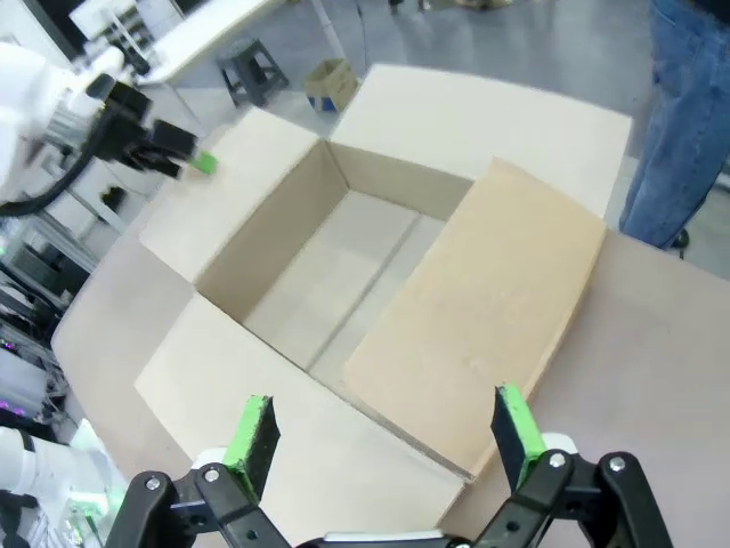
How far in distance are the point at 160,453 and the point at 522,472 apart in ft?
1.638

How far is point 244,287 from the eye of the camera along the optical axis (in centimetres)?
49.9

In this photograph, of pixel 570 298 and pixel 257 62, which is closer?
pixel 570 298

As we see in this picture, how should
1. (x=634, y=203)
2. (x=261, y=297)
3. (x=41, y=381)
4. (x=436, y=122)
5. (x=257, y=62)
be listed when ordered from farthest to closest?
(x=257, y=62) → (x=41, y=381) → (x=634, y=203) → (x=261, y=297) → (x=436, y=122)

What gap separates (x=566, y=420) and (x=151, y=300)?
0.601 metres

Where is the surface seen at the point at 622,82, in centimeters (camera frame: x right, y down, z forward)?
(127.0, -99.3, 159.1)

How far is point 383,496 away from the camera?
0.908ft

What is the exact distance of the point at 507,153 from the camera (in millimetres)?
386

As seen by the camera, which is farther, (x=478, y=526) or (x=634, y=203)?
(x=634, y=203)

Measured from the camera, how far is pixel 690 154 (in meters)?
0.647

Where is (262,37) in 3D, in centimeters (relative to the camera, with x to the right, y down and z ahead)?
(-94.5, -226.5, 324.9)

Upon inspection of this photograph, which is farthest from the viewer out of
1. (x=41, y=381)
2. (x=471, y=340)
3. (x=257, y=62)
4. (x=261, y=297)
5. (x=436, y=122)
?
(x=257, y=62)

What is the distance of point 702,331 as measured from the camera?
33.1 cm

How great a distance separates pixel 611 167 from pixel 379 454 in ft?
1.077

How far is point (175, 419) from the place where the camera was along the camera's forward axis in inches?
14.41

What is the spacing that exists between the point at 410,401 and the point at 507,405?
0.156m

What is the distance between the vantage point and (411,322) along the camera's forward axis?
0.302 metres

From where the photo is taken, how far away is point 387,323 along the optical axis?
0.304m

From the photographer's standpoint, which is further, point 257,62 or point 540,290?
point 257,62

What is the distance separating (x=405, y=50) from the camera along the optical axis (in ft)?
7.294

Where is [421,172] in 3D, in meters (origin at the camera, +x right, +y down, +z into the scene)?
(0.063, -0.124, 0.450)

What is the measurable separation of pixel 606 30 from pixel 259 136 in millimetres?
2453

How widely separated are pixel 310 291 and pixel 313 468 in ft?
0.812
